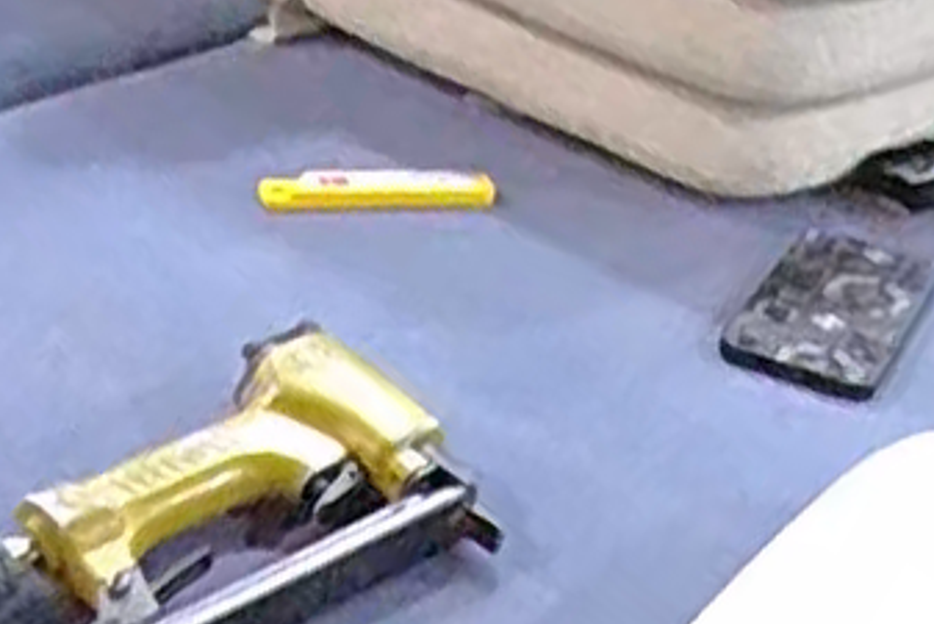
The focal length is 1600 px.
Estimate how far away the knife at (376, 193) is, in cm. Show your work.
Edges: (256, 191), (497, 188)
Real span across the line of sight ≈ 13.8 cm
Apparent span = √((497 - 256)² + (191 - 188)²) = 241 px
Depth = focal length × real span / apparent span = 1600 × 13.8 / 241 = 91.6 cm
